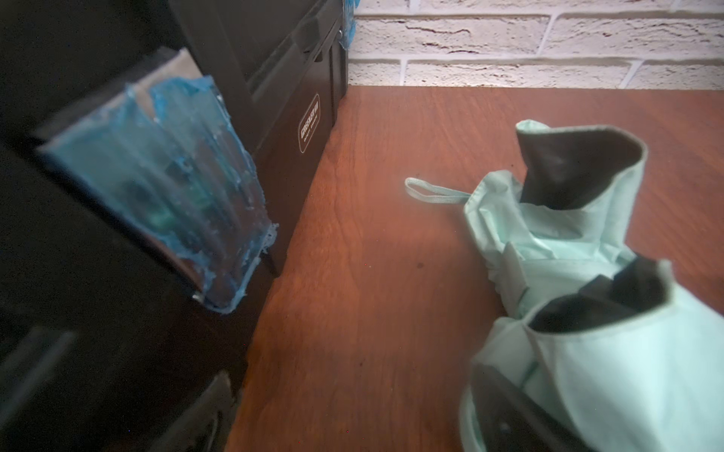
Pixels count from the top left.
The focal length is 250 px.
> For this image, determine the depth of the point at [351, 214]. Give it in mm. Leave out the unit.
215
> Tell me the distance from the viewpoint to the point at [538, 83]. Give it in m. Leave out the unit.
0.374
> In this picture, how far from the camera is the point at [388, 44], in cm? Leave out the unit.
35.7
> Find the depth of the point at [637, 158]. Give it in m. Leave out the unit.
0.092
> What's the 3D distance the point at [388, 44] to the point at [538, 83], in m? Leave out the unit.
0.228
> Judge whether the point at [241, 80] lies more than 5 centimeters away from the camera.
yes
